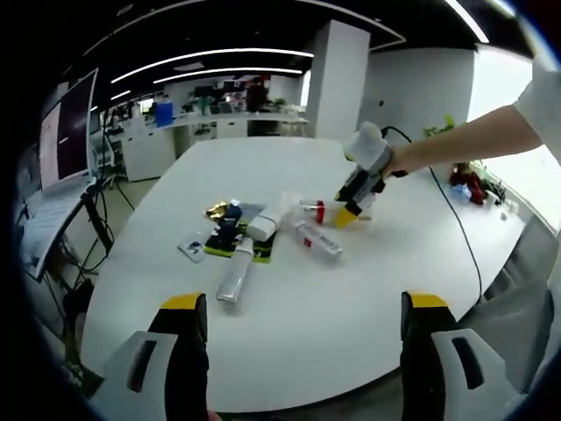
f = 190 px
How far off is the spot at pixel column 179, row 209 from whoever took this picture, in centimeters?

about 36.8 centimeters

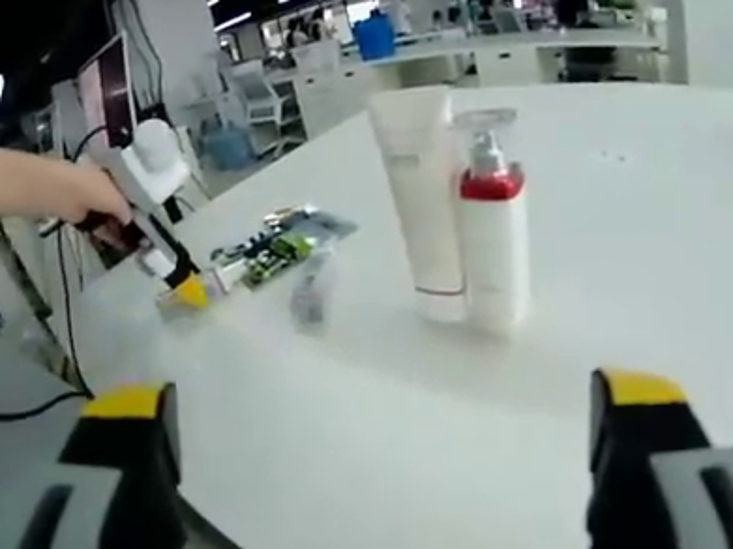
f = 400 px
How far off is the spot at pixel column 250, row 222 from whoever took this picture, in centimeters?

about 59.2 centimeters

